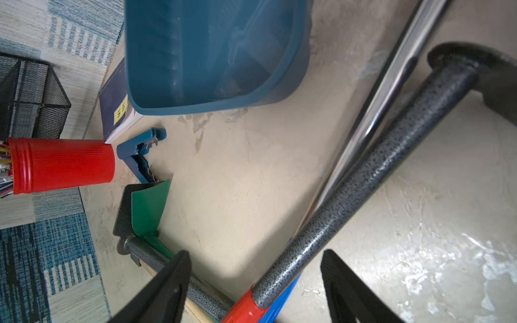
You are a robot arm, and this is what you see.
Input: If the camera had to dodge the small hoe at (363, 179), which way should it dodge, left or right?
Output: left
Input: Scanning the gripper left-to-right across the camera view, does it line up with the small hoe at (363, 179) before or after crossing where it is now?
Output: after
